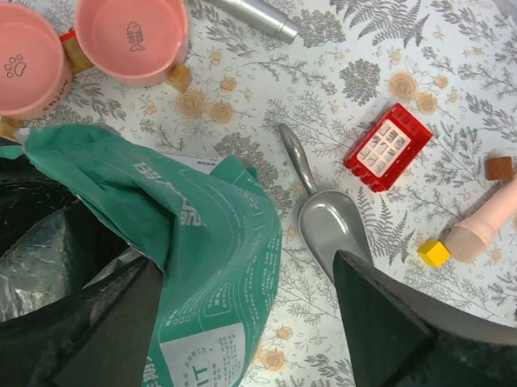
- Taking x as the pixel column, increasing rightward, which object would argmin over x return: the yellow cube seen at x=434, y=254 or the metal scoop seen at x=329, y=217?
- The metal scoop
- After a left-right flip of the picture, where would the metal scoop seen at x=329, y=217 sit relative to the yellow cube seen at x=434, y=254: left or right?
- Right
